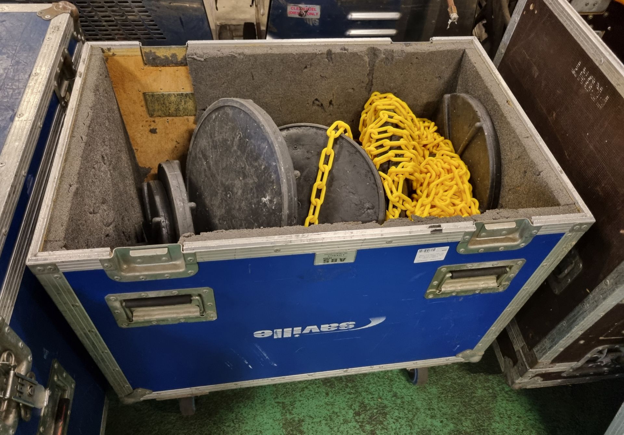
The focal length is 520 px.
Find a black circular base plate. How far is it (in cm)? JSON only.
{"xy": [240, 169], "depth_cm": 89.7}
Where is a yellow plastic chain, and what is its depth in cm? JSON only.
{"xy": [415, 162], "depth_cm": 104.0}
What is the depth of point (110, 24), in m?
1.097
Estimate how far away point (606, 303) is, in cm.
81.7
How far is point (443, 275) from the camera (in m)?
0.803
